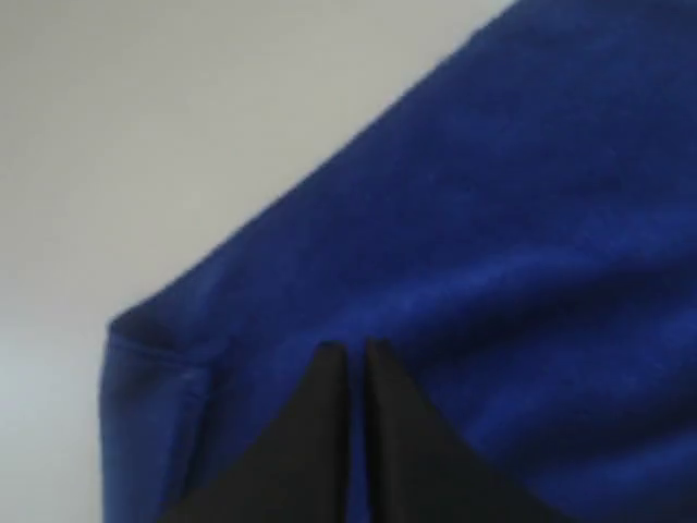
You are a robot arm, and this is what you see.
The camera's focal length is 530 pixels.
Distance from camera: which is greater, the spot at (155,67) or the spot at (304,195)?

The spot at (155,67) sits farther back.

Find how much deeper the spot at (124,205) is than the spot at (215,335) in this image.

About 36 mm further away.

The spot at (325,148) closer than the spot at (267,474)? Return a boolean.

False

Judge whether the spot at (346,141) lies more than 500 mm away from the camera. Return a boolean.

False

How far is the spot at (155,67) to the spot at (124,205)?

Approximately 77 mm.

